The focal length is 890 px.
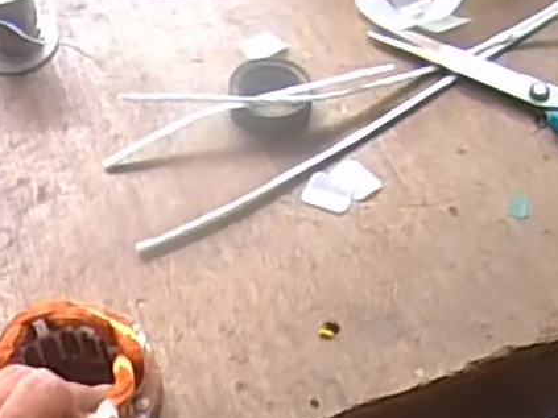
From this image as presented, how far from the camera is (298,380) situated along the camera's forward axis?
405 millimetres

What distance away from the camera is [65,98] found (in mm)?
507

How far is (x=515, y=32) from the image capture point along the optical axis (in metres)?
0.55

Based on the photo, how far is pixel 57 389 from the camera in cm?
29.5

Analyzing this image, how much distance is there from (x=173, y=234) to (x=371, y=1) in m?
0.22

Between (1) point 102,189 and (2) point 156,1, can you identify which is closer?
(1) point 102,189

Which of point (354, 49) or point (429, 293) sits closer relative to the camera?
point (429, 293)

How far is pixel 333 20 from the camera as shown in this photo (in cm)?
55.8

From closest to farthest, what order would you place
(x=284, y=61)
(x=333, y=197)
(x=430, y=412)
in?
1. (x=430, y=412)
2. (x=333, y=197)
3. (x=284, y=61)

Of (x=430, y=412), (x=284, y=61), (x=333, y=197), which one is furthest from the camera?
(x=284, y=61)

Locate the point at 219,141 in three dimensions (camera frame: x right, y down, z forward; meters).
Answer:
(-0.033, -0.037, 0.492)

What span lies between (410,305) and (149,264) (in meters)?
0.13

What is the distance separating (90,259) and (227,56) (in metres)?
0.16

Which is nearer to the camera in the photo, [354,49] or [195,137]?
[195,137]

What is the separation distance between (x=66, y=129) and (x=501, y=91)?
0.25 metres

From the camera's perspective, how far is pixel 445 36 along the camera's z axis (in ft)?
1.78

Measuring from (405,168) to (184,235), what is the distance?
5.07 inches

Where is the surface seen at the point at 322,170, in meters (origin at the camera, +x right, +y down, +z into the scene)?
(0.024, -0.021, 0.481)

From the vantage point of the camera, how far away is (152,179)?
18.70 inches

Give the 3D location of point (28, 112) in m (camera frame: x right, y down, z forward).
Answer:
(-0.143, -0.055, 0.499)

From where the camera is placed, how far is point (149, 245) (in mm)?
442

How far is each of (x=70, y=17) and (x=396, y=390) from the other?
31.0cm

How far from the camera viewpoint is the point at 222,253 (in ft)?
1.46
